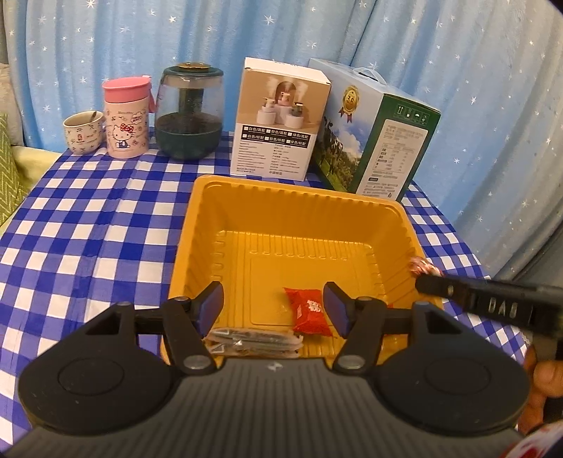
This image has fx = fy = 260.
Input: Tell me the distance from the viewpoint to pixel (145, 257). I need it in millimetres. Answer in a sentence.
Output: The distance between the lens and pixel (145, 257) is 276 millimetres.
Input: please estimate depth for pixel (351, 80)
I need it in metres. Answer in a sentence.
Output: Pixel (351, 80) has a depth from the camera of 0.35 metres.
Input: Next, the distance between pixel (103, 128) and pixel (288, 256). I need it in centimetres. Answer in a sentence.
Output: The 3D distance between pixel (103, 128) and pixel (288, 256) comes to 45 centimetres.
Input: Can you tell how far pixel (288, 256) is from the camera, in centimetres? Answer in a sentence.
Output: Measured from the camera, pixel (288, 256) is 32 centimetres away.
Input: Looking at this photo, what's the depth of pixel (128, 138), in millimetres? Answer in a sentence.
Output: In this image, the depth of pixel (128, 138) is roughly 394 millimetres.
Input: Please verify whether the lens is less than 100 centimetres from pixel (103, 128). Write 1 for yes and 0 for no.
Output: 1
